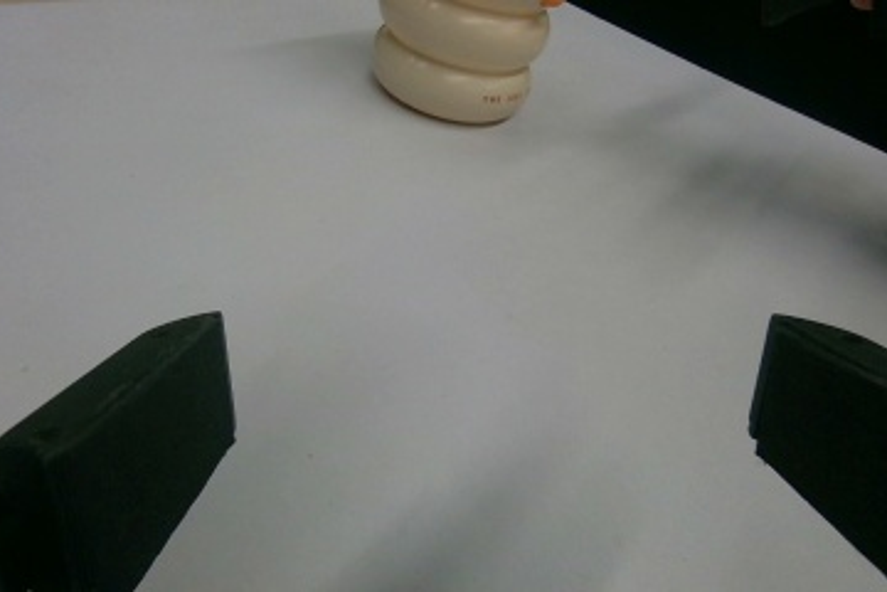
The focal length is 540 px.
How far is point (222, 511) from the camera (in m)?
0.145
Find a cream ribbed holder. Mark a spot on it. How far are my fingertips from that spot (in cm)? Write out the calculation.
Where the fingertips would meet: pixel (489, 331), depth ≈ 11.4 cm
Cream ribbed holder: pixel (459, 48), depth ≈ 29.1 cm
Forward = object depth - fingertip depth = 29.1 - 11.4 = 17.7 cm
Right of the fingertips ≈ -0.1 cm
Down from the fingertips ≈ -14.3 cm
Total distance = √(forward² + right² + down²) = √(17.7² + (-0.1)² + (-14.3)²) = 22.8 cm
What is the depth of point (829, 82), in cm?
53.0
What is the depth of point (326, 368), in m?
0.184
